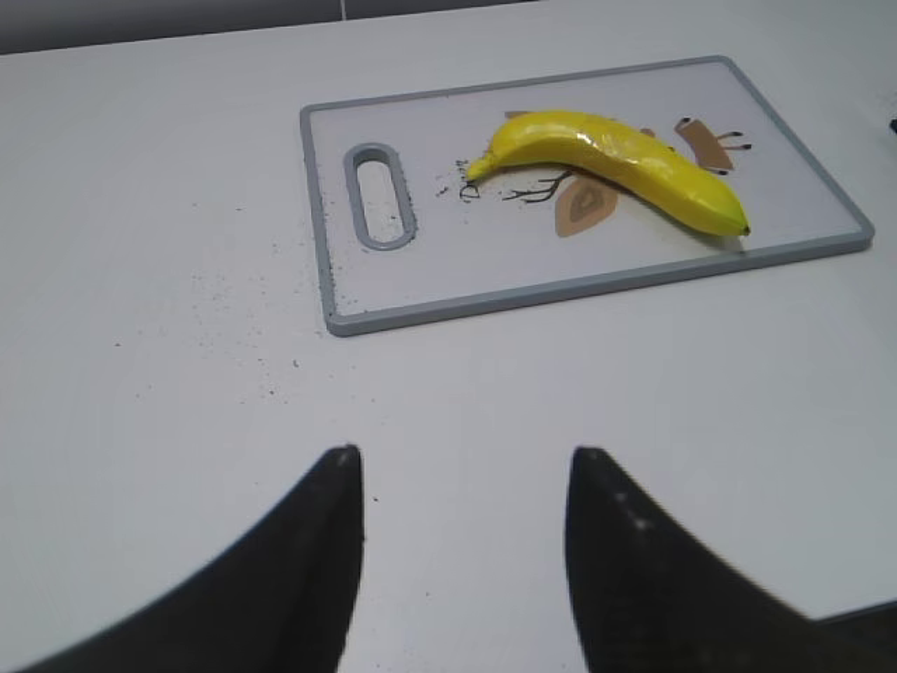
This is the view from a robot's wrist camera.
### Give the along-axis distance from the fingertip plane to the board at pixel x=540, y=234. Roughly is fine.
14 inches

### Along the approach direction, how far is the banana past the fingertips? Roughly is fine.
15 inches

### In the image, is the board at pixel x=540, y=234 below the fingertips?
No

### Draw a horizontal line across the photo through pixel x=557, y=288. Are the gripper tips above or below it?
Below

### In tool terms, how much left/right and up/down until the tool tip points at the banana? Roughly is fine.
Right 4 inches, up 1 inch

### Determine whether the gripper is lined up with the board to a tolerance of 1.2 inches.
No

